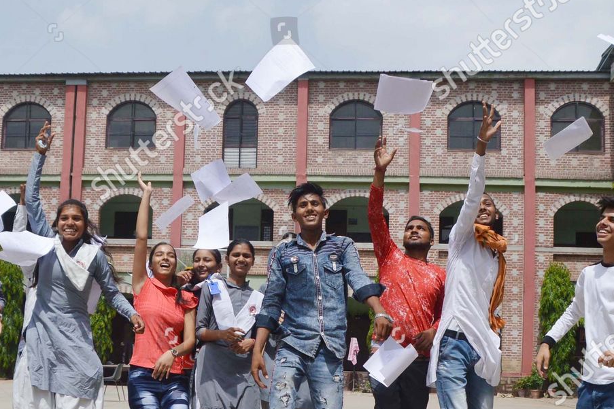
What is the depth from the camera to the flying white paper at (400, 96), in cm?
536.7
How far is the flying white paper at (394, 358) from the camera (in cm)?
475.8
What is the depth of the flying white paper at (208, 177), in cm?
614.5
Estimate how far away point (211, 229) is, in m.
6.145
